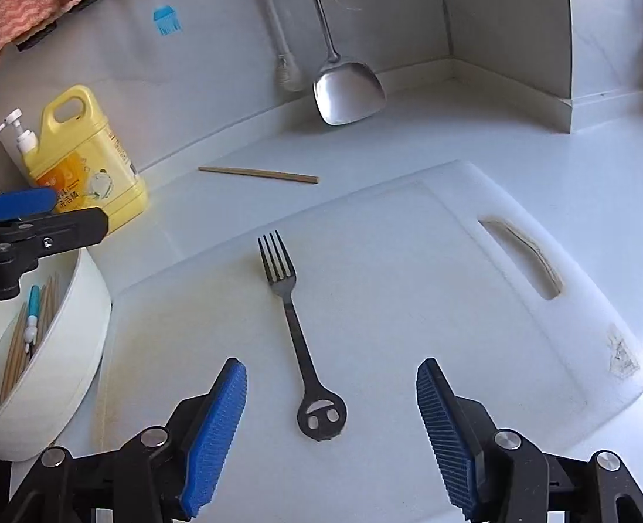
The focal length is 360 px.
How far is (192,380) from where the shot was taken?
238 mm

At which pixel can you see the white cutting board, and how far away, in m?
(534, 355), 0.181 m

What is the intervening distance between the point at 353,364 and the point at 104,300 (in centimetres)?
26.6

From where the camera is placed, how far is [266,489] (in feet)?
0.56

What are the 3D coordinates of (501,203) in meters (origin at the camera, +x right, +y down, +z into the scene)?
(0.153, -0.052, 0.279)

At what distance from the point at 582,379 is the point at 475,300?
0.09 metres

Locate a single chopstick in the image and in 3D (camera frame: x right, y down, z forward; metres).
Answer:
(258, 173), at (-0.080, -0.113, 0.450)

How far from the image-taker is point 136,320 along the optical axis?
0.30m

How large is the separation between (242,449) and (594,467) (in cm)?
18.9

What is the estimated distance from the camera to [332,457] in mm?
176

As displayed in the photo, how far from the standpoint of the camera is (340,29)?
1.531 feet

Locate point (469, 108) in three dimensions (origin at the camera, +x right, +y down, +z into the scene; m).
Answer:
(0.204, -0.216, 0.442)

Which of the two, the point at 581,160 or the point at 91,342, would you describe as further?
the point at 581,160

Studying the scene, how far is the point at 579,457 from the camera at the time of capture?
0.13 m

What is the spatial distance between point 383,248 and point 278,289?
86mm

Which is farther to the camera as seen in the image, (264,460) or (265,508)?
(264,460)

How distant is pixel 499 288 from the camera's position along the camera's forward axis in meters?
0.22

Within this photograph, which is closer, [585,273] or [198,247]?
[585,273]

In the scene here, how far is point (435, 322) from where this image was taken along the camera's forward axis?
0.22 meters

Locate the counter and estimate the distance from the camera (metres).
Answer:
(622, 190), 0.260 metres

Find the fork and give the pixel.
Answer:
[296,331]
